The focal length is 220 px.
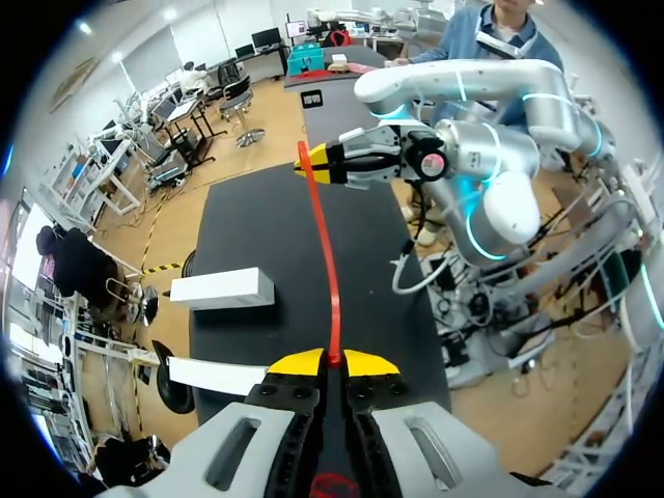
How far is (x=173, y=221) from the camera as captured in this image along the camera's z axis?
1.793 m

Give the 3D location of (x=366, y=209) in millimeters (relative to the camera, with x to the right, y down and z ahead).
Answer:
(91, -145, 656)

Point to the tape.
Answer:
[330, 260]

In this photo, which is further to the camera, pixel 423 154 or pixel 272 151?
pixel 272 151

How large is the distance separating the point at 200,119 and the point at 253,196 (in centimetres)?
368.5

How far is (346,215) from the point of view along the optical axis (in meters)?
0.652

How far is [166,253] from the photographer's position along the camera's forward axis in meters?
1.630

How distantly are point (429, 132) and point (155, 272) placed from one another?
7.479ft

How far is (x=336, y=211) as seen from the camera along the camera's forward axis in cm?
66.2

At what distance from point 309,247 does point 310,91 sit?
1373 mm

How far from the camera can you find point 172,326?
1.334 meters

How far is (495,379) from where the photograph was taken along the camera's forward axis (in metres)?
0.994

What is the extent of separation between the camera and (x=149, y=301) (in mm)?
1409

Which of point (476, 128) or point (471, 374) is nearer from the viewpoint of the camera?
point (476, 128)

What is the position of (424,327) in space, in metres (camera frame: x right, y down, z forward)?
(0.218, 0.176, 0.496)

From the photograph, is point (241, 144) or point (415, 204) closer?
point (415, 204)

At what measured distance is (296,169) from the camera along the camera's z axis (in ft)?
0.878

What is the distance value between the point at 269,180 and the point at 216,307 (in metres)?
0.483
